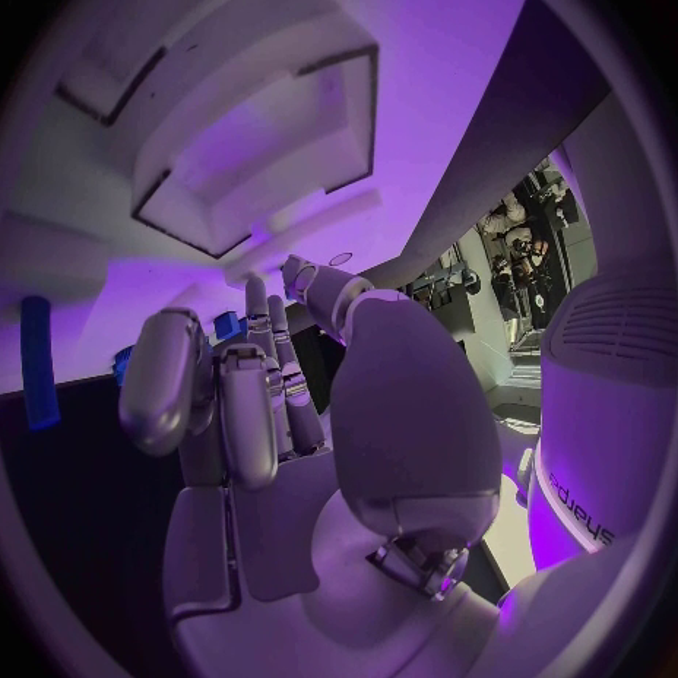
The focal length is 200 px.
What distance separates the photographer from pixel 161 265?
7.4 cm

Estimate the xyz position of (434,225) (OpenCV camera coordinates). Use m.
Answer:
(0.124, -0.116, 0.220)

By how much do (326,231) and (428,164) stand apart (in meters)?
0.073

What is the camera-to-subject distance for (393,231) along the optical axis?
0.579 ft

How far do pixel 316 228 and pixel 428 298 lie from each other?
1519mm

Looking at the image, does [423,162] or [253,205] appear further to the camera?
[423,162]

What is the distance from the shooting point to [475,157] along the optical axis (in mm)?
103

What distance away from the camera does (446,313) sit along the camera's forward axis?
1406 mm

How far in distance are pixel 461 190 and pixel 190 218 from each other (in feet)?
0.703

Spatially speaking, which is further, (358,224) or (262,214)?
(358,224)

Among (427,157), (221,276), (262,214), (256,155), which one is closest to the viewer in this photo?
(256,155)

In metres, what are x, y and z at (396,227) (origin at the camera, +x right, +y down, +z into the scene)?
(0.055, -0.084, 0.169)

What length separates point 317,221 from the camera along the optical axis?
0.107 meters

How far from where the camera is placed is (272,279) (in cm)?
14.9

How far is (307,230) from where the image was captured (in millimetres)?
109

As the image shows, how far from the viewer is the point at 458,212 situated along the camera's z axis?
20.1 centimetres

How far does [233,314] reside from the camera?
17.1 centimetres

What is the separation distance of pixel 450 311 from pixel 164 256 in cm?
164.7

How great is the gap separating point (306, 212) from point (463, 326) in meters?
1.621

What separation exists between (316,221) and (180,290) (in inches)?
3.81

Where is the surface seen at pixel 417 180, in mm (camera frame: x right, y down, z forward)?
(52, -83, 107)

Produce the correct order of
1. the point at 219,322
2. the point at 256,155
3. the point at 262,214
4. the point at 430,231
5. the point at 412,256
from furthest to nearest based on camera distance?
the point at 412,256 → the point at 430,231 → the point at 219,322 → the point at 262,214 → the point at 256,155

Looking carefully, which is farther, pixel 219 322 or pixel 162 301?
pixel 219 322
